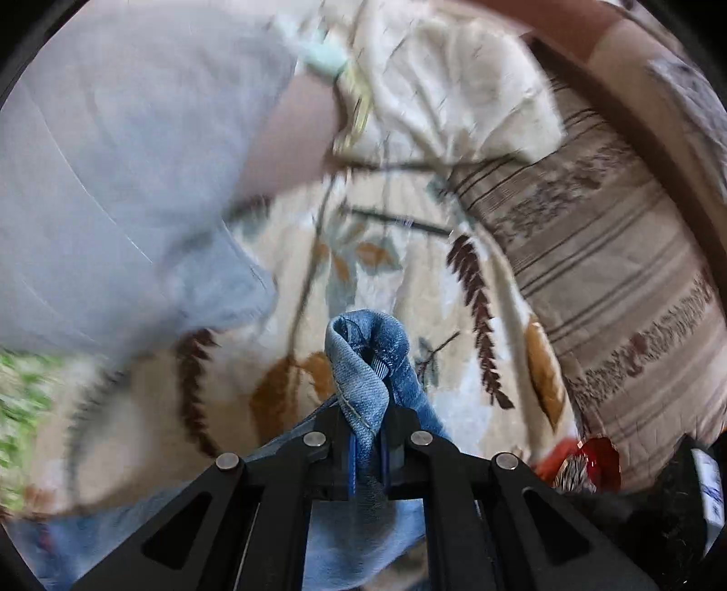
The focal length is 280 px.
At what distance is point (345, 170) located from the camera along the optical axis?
14.86 inches

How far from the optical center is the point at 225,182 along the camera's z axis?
8.44 inches

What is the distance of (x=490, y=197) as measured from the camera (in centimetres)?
37.8

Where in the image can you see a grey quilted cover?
(114, 182)

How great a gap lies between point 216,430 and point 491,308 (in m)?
0.342

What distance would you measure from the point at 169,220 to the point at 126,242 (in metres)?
0.040

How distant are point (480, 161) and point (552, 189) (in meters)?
0.125

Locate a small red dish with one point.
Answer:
[586,464]

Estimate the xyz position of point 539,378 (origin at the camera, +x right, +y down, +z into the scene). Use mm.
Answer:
(221, 81, 291)

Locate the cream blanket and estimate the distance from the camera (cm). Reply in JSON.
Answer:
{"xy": [409, 282], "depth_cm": 32.3}

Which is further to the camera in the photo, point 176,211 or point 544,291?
point 544,291

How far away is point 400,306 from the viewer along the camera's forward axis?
0.309m

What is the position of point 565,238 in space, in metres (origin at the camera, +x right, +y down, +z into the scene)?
(0.293, -0.107, 0.313)

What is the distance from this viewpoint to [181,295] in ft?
0.667

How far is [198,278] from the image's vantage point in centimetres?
22.4

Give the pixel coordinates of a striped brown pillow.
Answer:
[614, 273]

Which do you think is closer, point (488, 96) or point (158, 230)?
point (158, 230)

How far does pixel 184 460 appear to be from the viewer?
0.201 metres

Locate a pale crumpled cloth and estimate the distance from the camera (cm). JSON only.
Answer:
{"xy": [455, 100], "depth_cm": 30.0}

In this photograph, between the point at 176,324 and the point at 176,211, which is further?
the point at 176,324

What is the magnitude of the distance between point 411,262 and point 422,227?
65mm

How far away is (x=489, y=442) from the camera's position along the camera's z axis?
0.876ft
